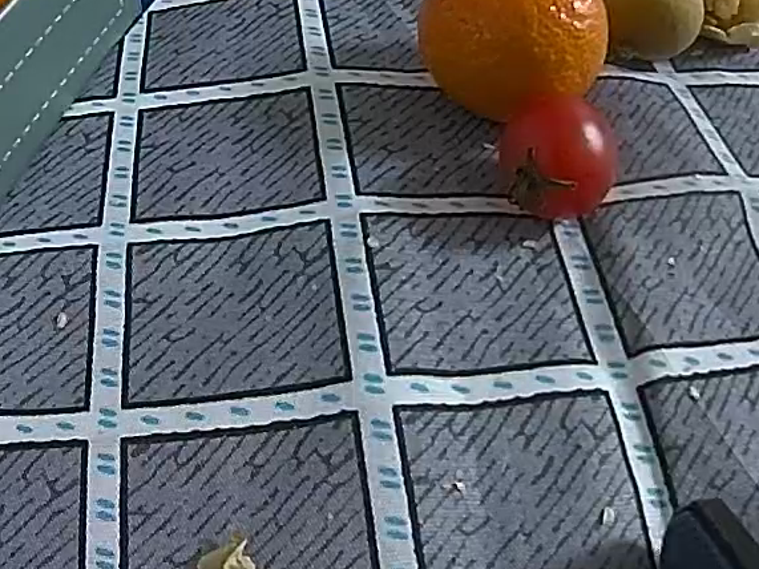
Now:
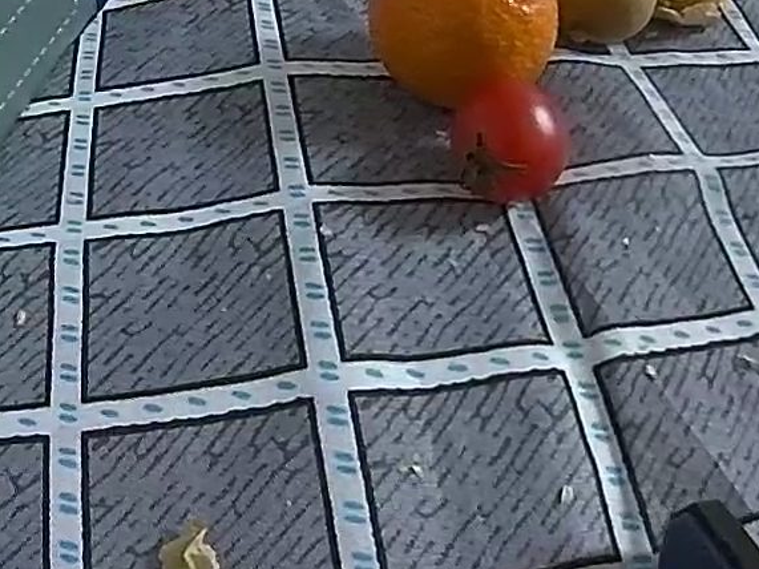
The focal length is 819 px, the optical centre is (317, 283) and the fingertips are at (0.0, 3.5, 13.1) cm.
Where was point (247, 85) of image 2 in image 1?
[295, 92]
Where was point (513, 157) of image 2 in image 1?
[561, 173]
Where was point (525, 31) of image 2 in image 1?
[576, 46]
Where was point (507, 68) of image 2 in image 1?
[556, 82]
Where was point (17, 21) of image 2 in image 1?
[63, 20]
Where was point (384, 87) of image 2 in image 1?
[432, 97]
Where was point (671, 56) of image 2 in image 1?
[717, 75]
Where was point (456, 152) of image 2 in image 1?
[505, 166]
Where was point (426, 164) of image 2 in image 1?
[473, 177]
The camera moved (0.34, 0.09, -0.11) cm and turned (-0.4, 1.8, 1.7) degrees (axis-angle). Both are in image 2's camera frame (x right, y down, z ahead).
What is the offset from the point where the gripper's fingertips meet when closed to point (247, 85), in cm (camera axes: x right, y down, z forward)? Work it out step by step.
In image 1: (295, 92)
Lens distortion: small
Corrected for the turn = (295, 92) rotated by (0.4, -1.8, -1.7) degrees = (263, 87)
Parallax in x = 263 - 247 = 16 px
Pixels from centre = 263 - 317 = -54 px
Depth = (focal length · move right - pixels from centre · move ahead) / parallax = (819 · 0.34 - (-54) · (-0.11)) / 16 = (278.46 - 5.94) / 16 = 272.52 / 16 = 17.0 cm
Right of the camera = (x - centre x) · depth / focal length = (247 - 317) · 17.0 / 819 = -1.5 cm
Down from the camera = (y - centre y) · depth / focal length = (85 - 283) · 17.0 / 819 = -4.1 cm
From the fingertips = (right, down, depth) - fingertips = (-1.5, -4.1, 17.0) - (0.0, 3.5, 13.1) = (-1.5, -7.6, 3.9) cm
Between the fingers? no
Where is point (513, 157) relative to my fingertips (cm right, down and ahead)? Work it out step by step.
In image 1: (561, 173)
Lens distortion: too large to triangulate
Estimated depth ≈ 14.2 cm
Right of the camera = (x - centre x) · depth / focal length = (513 - 317) · 14.2 / 819 = 3.4 cm
Down from the camera = (y - centre y) · depth / focal length = (157 - 283) · 14.2 / 819 = -2.2 cm
From the fingertips = (right, down, depth) - fingertips = (3.4, -2.2, 14.2) - (0.0, 3.5, 13.1) = (3.4, -5.7, 1.1) cm
Between the fingers? no
